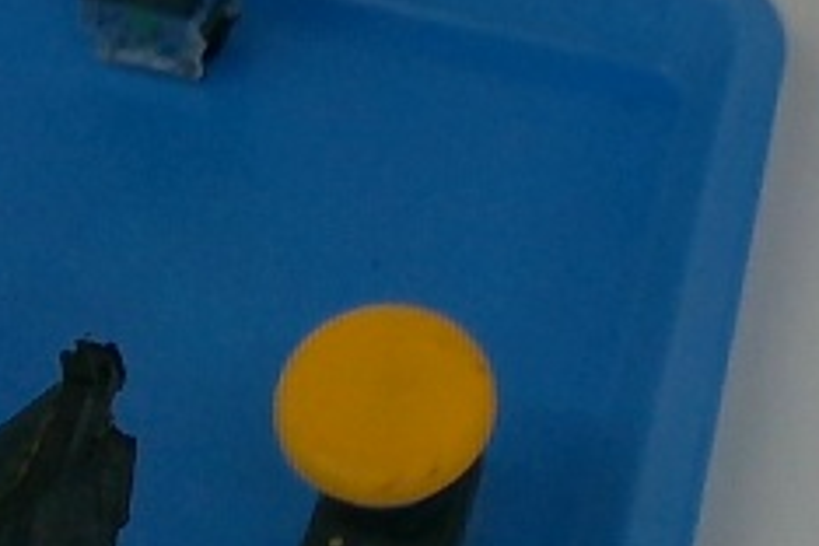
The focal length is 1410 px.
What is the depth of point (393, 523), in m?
0.26
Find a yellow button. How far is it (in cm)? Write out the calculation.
Pixel: (390, 390)
Endpoints: (309, 481), (460, 330)
Apparent span = √((460 - 309)² + (481 - 330)²) = 214 px
True span ≈ 3.7 cm
Depth = focal length × true span / apparent span = 1410 × 3.7 / 214 = 24.4 cm
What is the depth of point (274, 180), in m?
0.37
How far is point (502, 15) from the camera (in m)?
0.40
